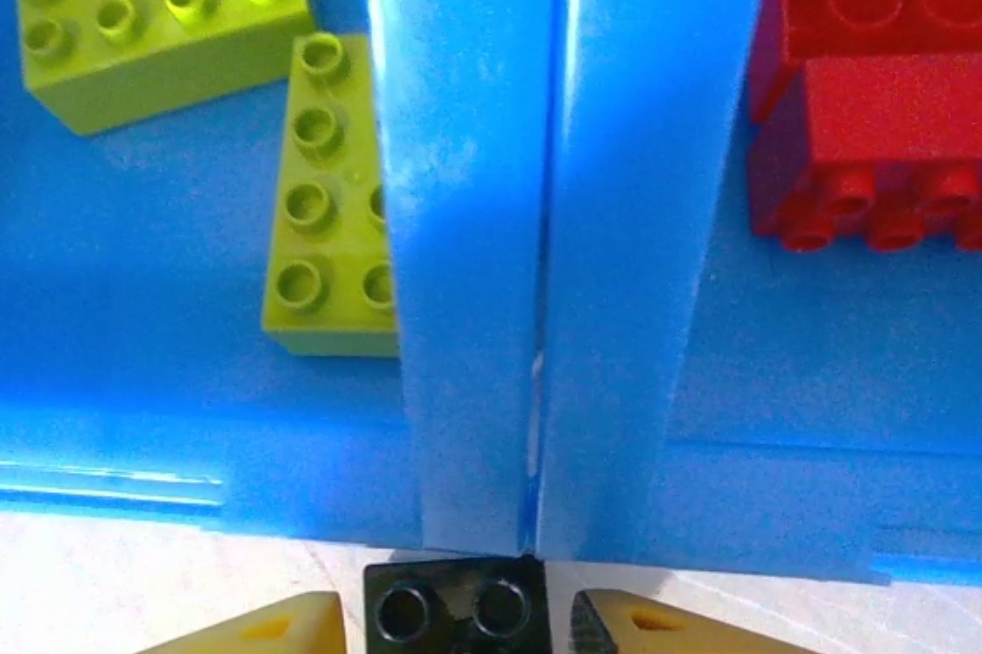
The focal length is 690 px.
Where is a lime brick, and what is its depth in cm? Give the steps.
Location: (134, 32)
Edge pixels: (20, 52), (307, 2)
Size in the image = sqrt((307 - 20)^2 + (52 - 2)^2) = 291 px
Actual size: about 6.3 cm
Depth = focal length * actual size / size in the image = 690 * 6.3 / 291 = 14.9 cm
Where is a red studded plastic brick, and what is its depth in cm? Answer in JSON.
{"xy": [889, 151], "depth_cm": 11.0}
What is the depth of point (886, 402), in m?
0.13
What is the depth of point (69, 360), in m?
0.15
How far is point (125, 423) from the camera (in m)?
0.09
